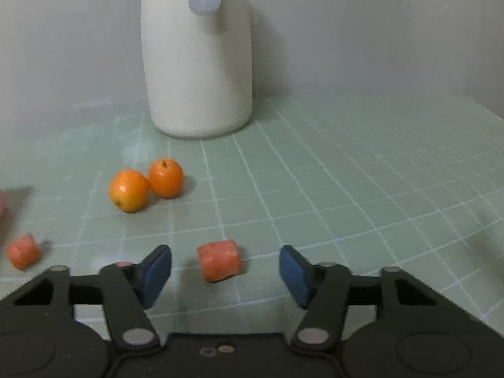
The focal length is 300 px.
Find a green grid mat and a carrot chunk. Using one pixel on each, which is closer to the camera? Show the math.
Green grid mat: at (354, 190), depth: about 24.0 cm
Carrot chunk: at (220, 260), depth: about 16.2 cm
Depths: 16.2 < 24.0
Closer: carrot chunk
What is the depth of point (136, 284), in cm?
9.5
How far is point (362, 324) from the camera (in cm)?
13.4
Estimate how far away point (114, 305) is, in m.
0.072
